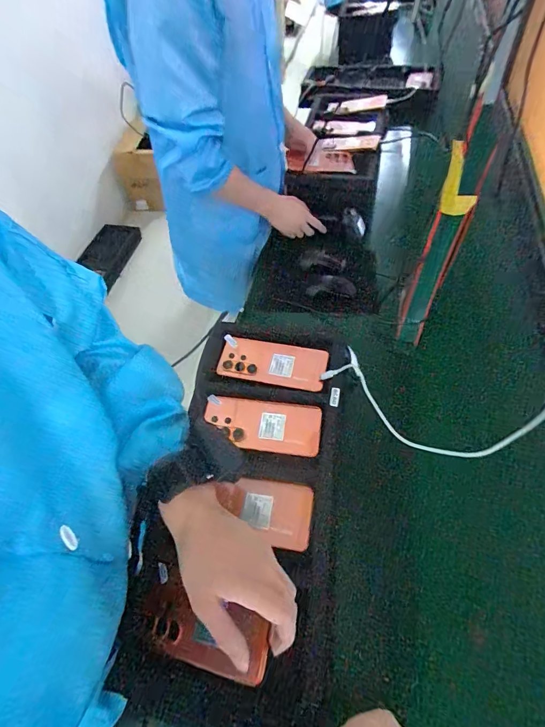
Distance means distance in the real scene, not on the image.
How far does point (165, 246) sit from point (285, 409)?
6.227 feet

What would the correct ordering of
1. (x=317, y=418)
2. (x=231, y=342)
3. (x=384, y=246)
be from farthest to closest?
1. (x=384, y=246)
2. (x=231, y=342)
3. (x=317, y=418)

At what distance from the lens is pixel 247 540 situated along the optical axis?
1.161 ft

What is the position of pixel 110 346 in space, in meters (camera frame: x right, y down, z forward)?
(-0.165, -0.017, 0.385)

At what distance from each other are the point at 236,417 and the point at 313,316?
386mm

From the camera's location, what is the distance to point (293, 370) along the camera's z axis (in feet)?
1.923

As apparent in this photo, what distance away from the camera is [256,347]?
61.3cm

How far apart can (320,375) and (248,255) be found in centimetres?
40.2

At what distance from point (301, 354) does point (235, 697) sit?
0.418m

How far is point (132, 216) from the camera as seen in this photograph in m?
2.152

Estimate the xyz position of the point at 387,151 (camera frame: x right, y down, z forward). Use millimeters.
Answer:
(346, -639, 1137)

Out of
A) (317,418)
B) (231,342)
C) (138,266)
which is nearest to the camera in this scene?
(317,418)

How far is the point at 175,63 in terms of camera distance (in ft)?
1.916

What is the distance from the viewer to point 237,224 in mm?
820

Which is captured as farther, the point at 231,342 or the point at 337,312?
the point at 337,312

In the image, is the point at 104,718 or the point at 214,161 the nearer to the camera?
the point at 104,718

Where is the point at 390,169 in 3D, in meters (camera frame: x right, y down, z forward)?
(0.365, -0.601, 1.173)

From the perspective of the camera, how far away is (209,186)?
29.30 inches

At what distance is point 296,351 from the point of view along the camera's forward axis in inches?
23.72

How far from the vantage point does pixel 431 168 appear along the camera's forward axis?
104.9 centimetres

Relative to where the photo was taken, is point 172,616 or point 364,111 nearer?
point 172,616

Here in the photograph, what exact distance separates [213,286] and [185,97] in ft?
1.347

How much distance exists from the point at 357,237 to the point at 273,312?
290mm
